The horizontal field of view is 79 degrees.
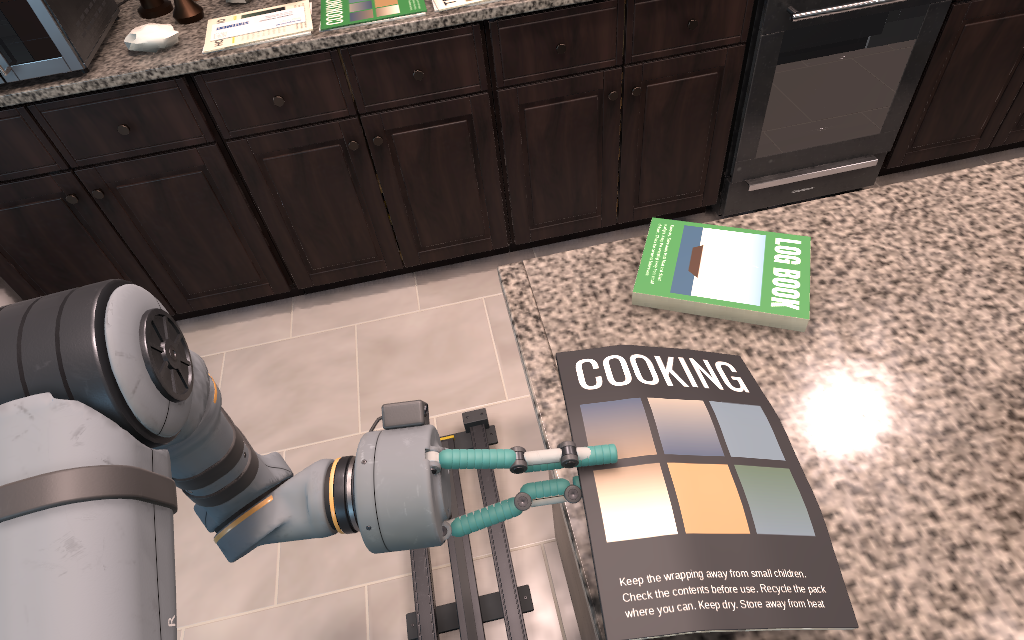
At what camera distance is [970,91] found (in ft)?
6.844

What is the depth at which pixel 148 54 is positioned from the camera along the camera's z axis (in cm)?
157.1

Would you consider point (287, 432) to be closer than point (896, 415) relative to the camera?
No

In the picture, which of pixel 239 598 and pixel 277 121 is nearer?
pixel 239 598

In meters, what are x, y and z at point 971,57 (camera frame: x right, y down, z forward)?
(1.465, -0.837, 1.988)

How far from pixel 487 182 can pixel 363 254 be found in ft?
1.580

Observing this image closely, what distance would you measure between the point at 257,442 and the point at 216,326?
56.2 cm

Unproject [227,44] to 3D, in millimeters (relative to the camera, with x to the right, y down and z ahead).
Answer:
(-703, -681, 1542)

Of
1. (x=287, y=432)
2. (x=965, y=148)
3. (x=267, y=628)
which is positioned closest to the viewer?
(x=267, y=628)

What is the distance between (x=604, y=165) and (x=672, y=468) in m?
1.626

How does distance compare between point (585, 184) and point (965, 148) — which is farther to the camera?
point (965, 148)

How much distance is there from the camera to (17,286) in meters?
1.901

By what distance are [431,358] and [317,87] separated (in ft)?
2.825

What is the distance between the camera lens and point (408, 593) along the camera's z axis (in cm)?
152.0

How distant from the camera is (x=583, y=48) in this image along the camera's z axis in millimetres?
1713

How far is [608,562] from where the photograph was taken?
470mm

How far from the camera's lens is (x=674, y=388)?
583 millimetres

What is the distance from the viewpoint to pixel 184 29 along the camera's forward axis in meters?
1.659

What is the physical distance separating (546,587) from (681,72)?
4.805 ft

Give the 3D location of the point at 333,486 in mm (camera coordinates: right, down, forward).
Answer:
(-151, 141, 527)

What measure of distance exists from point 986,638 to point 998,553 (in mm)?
87

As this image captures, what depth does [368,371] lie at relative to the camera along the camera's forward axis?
1998 millimetres

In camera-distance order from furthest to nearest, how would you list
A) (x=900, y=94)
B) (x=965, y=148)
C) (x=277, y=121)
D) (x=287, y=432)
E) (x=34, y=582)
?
1. (x=965, y=148)
2. (x=900, y=94)
3. (x=287, y=432)
4. (x=277, y=121)
5. (x=34, y=582)
